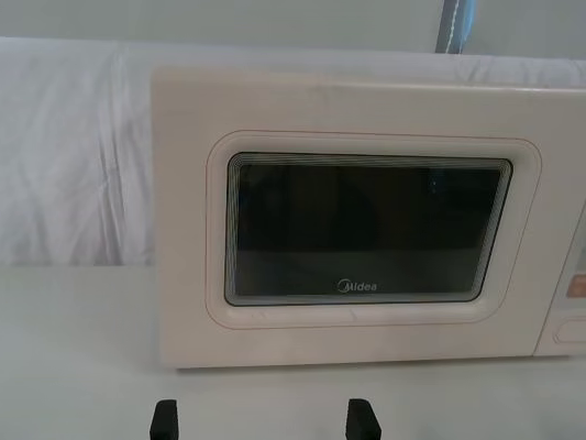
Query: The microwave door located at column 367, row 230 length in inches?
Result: I'd guess 8.9 inches.
